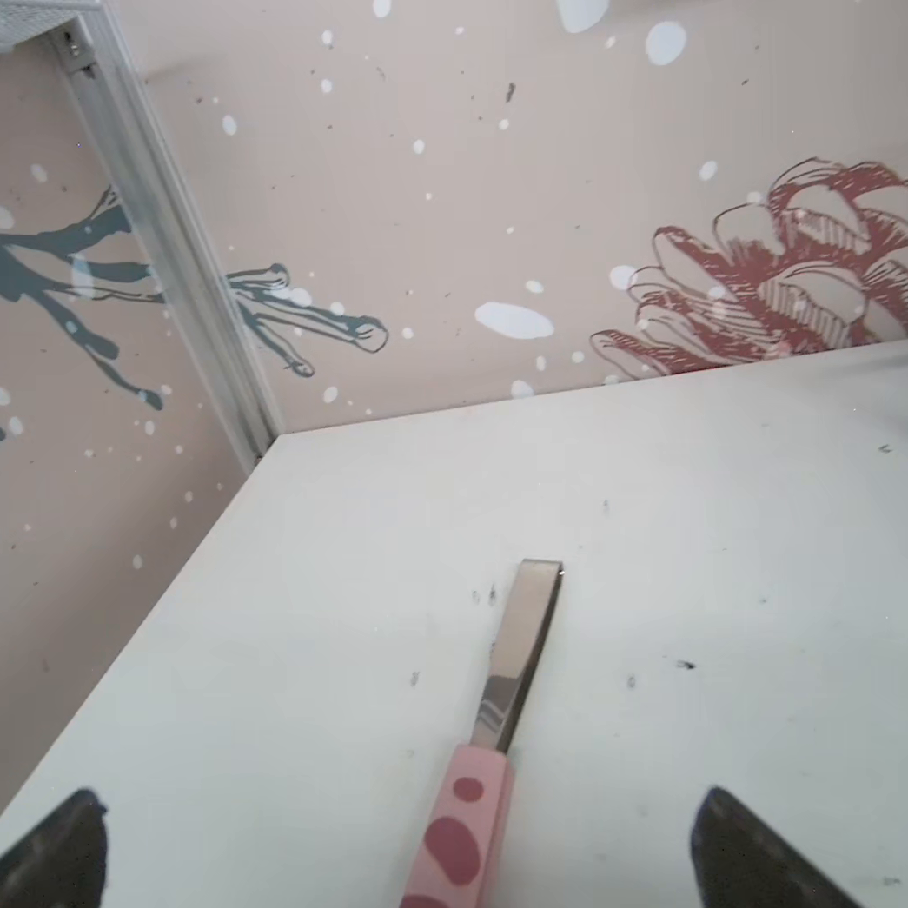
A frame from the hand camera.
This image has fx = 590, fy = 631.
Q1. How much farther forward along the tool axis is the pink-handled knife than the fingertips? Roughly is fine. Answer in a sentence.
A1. For the fingertips to be even with the pink-handled knife, the arm must advance 2 inches.

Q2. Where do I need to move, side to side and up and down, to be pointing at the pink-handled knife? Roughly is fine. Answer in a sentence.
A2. The lateral and vertical move bringing the gripper in line with the pink-handled knife is 1 inch right and 4 inches down.

